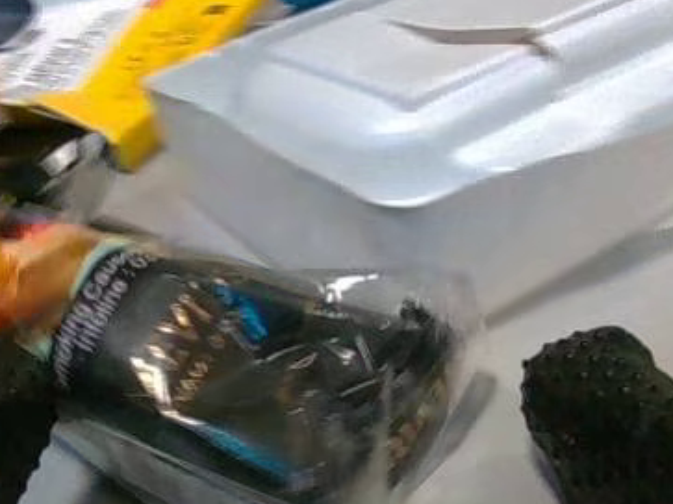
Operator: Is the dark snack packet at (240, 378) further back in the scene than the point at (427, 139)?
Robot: no
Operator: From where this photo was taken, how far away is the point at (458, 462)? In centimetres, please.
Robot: 11 centimetres
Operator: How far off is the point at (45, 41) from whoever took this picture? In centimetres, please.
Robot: 26 centimetres
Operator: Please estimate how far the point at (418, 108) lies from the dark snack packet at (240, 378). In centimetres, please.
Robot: 7 centimetres
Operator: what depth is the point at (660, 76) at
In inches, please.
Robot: 6 inches
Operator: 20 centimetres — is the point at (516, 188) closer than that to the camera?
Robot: yes
